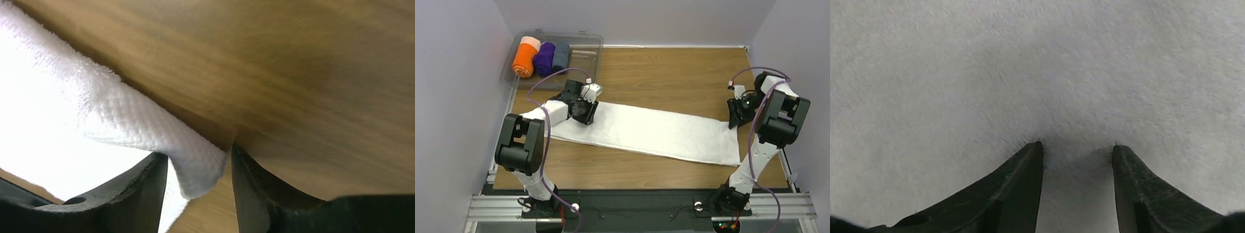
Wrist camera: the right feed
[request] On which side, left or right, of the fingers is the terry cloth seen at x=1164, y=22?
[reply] Right
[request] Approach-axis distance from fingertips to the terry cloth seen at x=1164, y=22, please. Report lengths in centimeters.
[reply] About 3.6 centimeters
